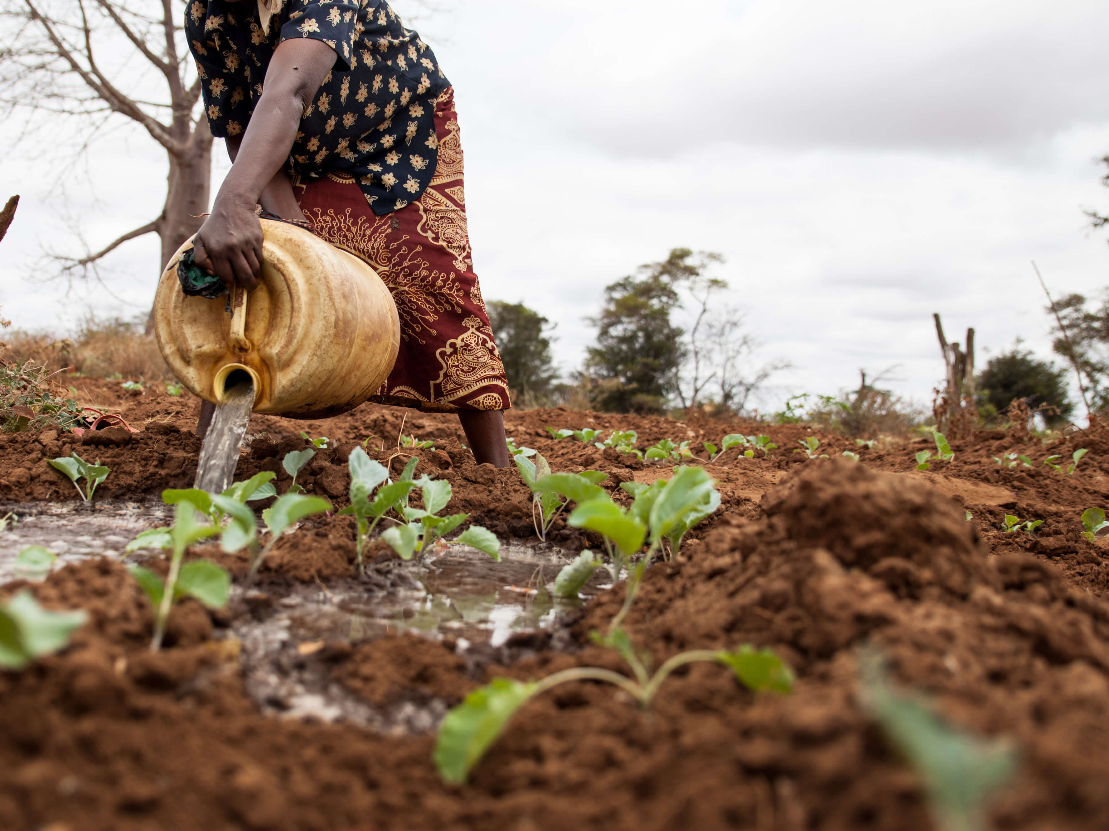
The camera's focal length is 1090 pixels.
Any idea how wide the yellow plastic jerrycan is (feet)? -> 0.8 ft
